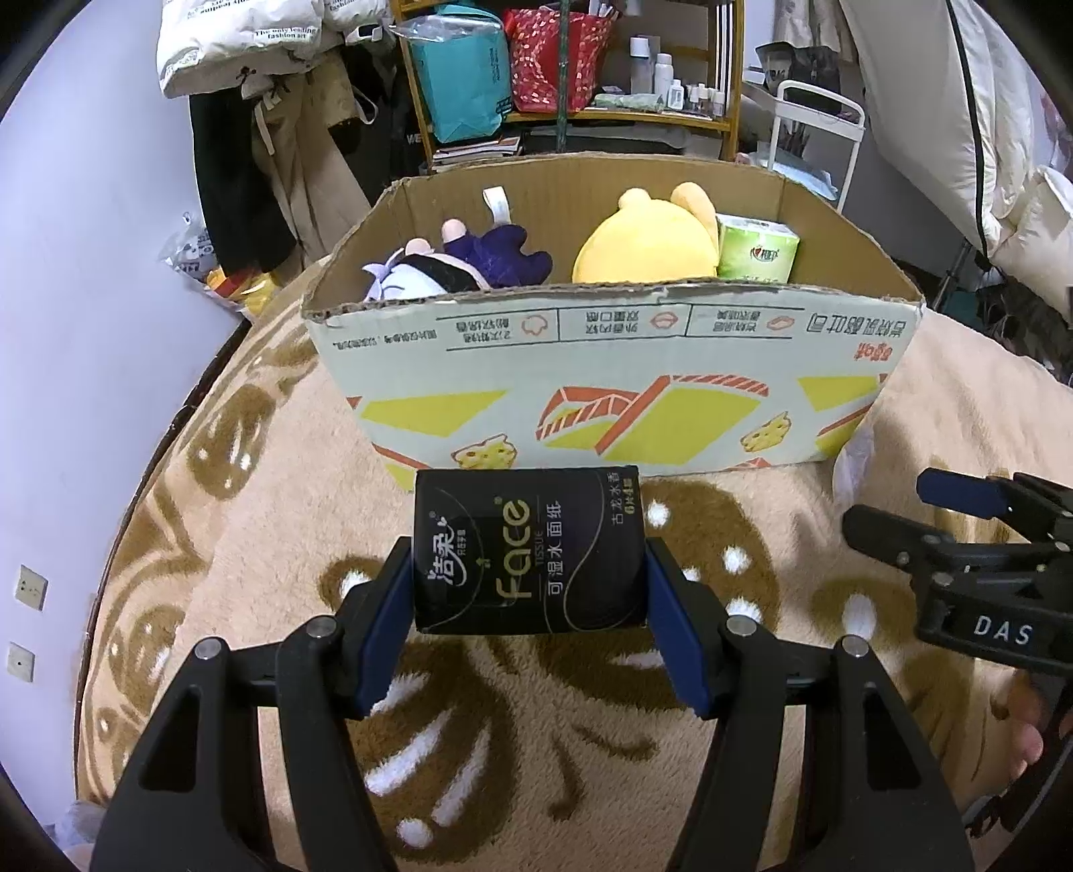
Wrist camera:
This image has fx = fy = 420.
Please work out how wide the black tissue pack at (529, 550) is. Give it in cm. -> About 6.3 centimeters.
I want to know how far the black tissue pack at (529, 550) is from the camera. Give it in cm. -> About 10.6 centimeters.
